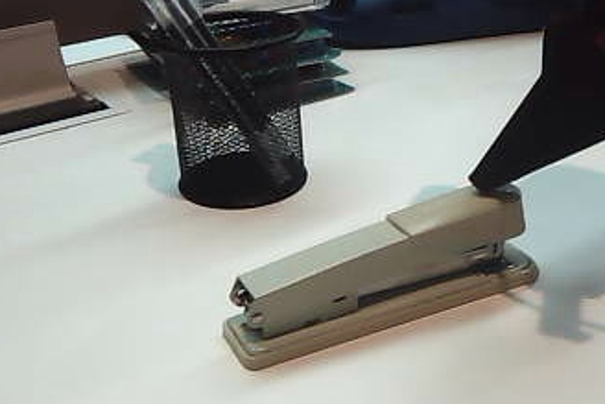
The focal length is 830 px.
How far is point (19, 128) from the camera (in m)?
0.653
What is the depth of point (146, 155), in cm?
59.3
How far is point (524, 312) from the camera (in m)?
0.398
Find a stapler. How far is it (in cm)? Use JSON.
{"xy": [439, 253], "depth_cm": 39.7}
